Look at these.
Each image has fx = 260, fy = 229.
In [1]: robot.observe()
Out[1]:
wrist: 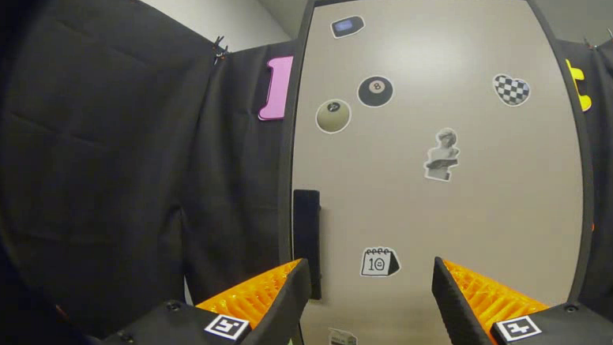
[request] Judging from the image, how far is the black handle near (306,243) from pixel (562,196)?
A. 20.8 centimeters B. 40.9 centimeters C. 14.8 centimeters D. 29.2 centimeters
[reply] D
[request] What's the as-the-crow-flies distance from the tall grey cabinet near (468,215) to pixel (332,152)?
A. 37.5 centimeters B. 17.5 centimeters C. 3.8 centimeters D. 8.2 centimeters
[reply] B
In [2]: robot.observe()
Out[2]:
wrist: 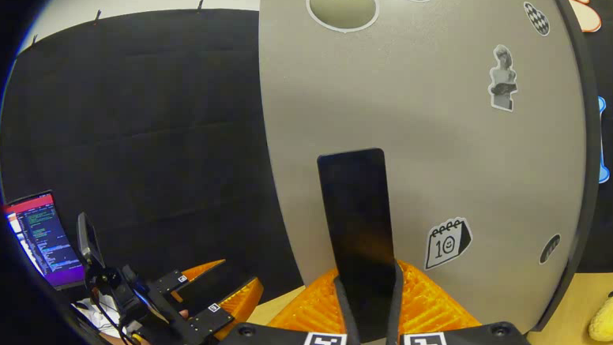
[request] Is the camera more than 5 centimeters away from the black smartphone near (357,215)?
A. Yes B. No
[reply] A
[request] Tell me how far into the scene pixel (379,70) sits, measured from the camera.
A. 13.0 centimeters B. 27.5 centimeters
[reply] A
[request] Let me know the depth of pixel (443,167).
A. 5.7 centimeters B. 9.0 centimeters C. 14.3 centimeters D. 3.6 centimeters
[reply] C
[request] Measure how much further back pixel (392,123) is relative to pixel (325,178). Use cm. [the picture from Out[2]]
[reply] 2.2 centimeters
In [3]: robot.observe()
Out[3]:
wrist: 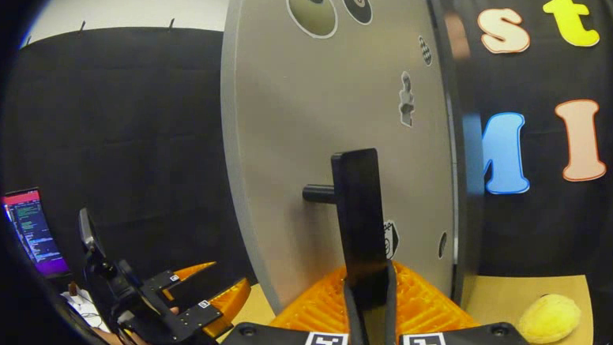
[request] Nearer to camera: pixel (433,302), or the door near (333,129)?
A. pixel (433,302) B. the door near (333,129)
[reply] A
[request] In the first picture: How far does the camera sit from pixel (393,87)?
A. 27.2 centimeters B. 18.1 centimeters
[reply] A
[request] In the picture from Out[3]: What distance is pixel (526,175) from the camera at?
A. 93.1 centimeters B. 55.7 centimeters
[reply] B
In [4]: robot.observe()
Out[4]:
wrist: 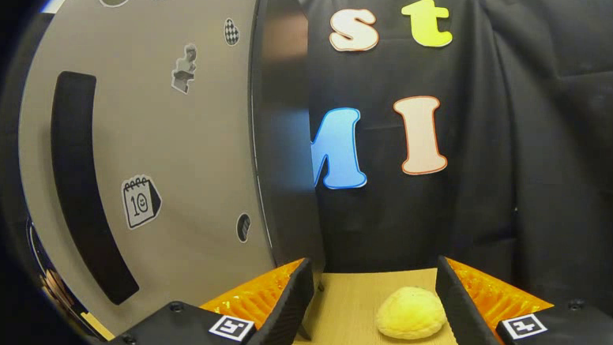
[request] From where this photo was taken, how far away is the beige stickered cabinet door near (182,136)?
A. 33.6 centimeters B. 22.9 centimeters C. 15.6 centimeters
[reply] B
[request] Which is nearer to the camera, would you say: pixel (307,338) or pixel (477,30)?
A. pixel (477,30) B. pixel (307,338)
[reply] B
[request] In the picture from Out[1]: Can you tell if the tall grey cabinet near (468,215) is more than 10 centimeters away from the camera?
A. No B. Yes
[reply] B
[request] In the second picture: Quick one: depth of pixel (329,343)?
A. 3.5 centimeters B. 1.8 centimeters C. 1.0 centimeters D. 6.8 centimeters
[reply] D
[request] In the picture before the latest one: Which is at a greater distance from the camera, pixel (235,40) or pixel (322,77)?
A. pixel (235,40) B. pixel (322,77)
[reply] B
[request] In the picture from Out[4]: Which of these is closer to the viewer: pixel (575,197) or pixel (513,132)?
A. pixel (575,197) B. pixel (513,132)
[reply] A
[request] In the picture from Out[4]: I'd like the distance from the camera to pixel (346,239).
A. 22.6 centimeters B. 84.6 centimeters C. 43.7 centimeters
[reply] B
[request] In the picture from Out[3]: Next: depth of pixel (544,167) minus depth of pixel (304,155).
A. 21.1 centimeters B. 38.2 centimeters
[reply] B
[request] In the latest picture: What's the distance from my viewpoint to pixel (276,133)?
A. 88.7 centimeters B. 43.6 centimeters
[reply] B
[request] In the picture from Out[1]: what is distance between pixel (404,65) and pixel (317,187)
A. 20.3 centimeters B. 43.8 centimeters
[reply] A
